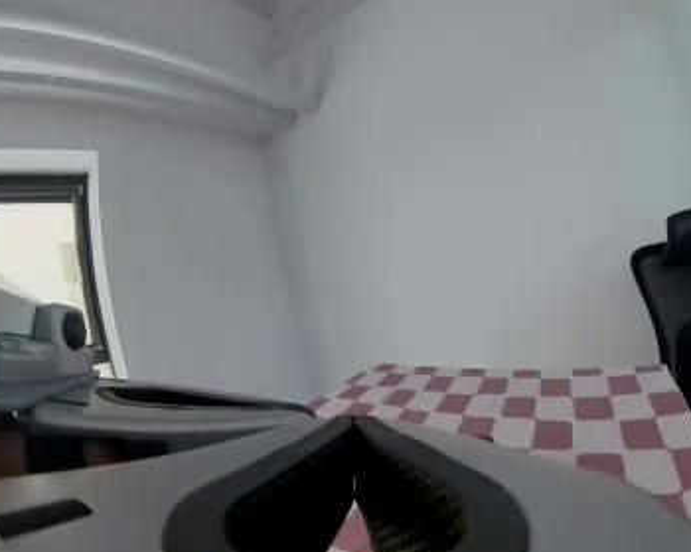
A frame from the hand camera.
Input: how far away is point (504, 6) from the camera in this shot
(Unit: cm) Digits only.
Output: 91.8
Input: how far away is point (299, 241) from the camera in this shot
(Unit: cm) Digits only.
Output: 179.9
Input: how far away is point (526, 446) from the camera in this shot
(Unit: cm) Digits only.
Output: 40.0
Input: how far away is point (435, 103) from the camera in this shot
(Unit: cm) Digits only.
Output: 119.1
Input: how far away is point (153, 312) from the camera in this shot
(Unit: cm) Digits only.
Output: 122.0
Input: how far away is point (305, 426) from the camera in this shot
(Unit: cm) Digits only.
Output: 9.4
Input: distance camera point (591, 160)
(Unit: cm) Digits only.
Output: 88.5
